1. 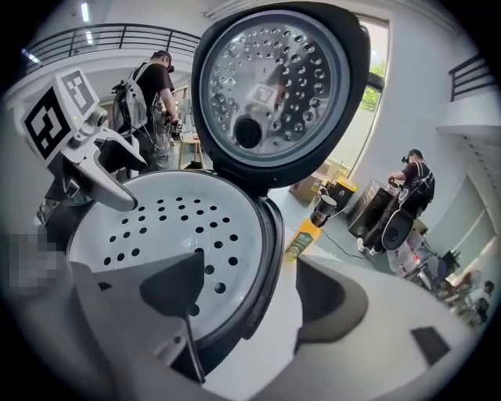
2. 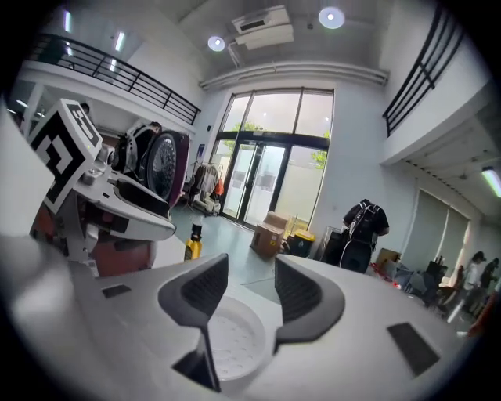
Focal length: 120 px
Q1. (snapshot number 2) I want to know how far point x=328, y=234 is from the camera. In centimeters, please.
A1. 161 cm

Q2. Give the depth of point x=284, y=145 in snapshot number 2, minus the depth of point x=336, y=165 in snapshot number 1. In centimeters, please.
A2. 75 cm

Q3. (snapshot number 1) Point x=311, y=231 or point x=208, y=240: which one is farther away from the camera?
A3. Point x=311, y=231

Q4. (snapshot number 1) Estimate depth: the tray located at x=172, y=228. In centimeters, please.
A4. 12 cm

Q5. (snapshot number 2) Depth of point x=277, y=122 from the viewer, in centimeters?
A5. 299 cm

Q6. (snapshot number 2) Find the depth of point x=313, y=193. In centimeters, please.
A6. 256 cm

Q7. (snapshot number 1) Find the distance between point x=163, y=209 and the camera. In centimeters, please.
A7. 13 cm

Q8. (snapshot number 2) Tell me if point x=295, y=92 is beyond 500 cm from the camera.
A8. No

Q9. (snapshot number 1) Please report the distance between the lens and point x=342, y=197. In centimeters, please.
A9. 183 cm

